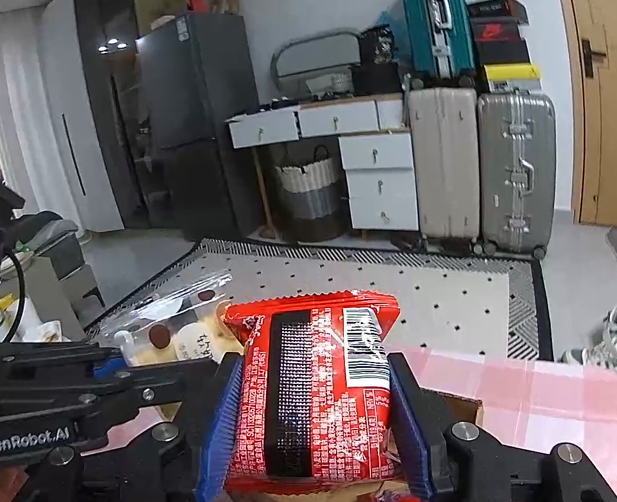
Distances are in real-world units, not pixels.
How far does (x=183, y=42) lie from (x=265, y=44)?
2.135 feet

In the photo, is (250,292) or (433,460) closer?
(433,460)

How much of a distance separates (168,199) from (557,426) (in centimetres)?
290.8

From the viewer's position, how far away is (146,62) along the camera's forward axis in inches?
86.85

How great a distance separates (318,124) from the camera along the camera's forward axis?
6.618 feet

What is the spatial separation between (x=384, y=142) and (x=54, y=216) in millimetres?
1995

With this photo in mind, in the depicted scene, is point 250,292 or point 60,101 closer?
point 250,292

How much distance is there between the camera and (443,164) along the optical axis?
1.833m

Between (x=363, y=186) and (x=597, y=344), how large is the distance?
1.504 meters

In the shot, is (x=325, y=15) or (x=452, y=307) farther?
(x=325, y=15)

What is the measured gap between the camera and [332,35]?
2.155 metres

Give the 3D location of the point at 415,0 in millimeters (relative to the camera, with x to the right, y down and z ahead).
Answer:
(567, -1350, 1551)

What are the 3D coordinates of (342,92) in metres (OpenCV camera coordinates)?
(0.204, -0.969, 2.072)

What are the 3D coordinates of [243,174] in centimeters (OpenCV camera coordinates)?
(-44.8, -52.9, 245.9)

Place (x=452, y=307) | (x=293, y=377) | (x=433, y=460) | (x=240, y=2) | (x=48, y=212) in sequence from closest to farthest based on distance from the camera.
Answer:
(x=433, y=460)
(x=293, y=377)
(x=452, y=307)
(x=48, y=212)
(x=240, y=2)

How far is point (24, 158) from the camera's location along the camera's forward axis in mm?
2687

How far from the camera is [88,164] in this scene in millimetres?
2868

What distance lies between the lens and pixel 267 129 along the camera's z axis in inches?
83.29

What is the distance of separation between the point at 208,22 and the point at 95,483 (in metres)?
2.616

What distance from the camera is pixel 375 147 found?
76.92 inches

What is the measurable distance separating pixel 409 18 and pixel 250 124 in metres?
1.143

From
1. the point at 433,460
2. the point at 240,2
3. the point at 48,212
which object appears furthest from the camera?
the point at 240,2

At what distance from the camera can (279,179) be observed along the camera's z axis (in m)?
2.322
